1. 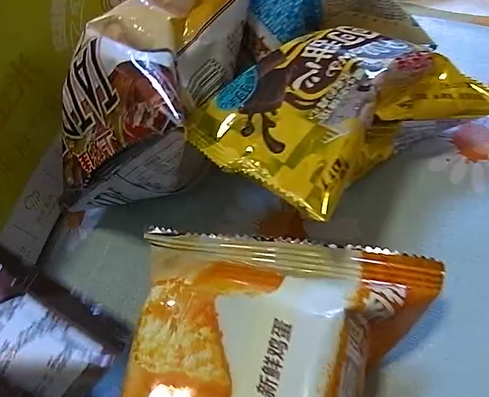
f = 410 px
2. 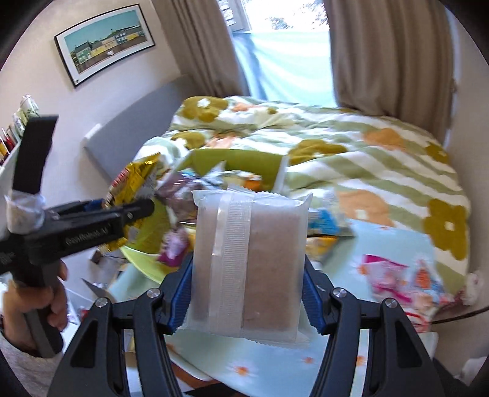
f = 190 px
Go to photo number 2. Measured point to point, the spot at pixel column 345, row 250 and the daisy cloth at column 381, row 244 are 0.08 metres apart.
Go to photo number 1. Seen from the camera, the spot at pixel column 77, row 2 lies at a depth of 0.18 metres.
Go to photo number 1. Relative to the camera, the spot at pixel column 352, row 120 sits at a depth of 0.12 metres.
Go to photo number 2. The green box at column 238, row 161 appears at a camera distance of 0.41 metres.
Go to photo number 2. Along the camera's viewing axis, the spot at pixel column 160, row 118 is 1.15 metres out.
